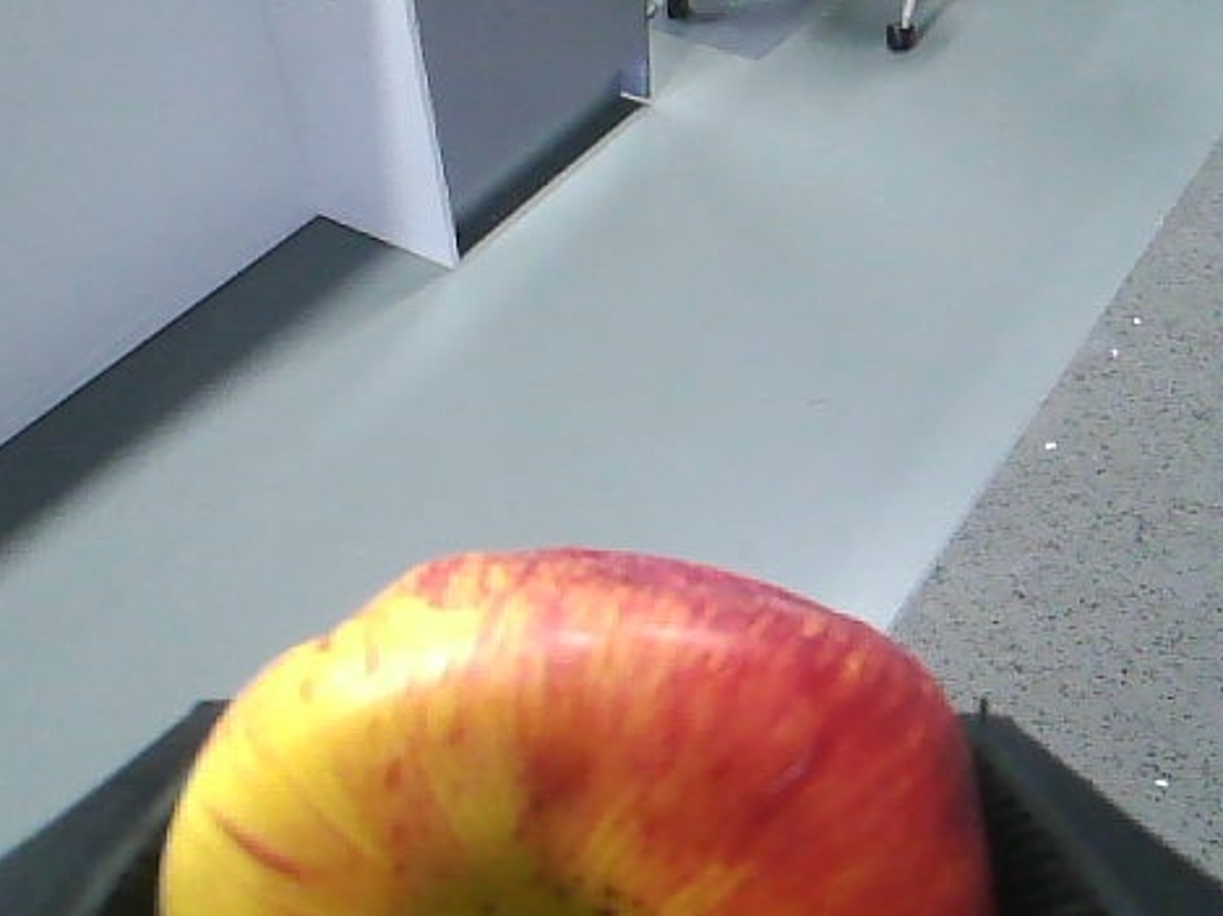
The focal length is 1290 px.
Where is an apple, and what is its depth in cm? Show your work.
Location: (588, 846)
Edge pixels: (165, 848), (984, 848)
Size in the image = 984 − 165 = 819 px
Actual size ≈ 5.9 cm
Distance = focal length × actual size ÷ size in the image = 1290 × 5.9 ÷ 819 = 9.3 cm
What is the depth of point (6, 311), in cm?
188.8
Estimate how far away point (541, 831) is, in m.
0.09
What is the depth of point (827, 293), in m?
2.10
